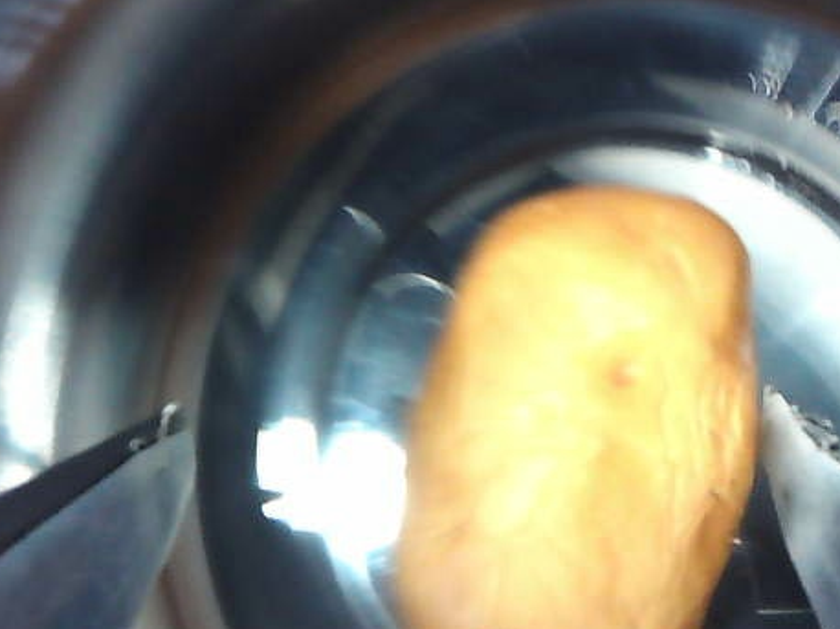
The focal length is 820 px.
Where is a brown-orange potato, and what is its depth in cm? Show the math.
Position in the image: (589, 420)
Opposite edges: (409, 435), (753, 476)
Size in pixels = sqrt((753 - 409)^2 + (476 - 435)^2) = 346 px
Physical size ≈ 5.0 cm
Distance = focal length * physical size / size in pixels = 820 * 5.0 / 346 = 11.8 cm
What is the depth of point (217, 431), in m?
0.18
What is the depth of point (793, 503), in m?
0.12
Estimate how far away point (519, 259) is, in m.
0.12
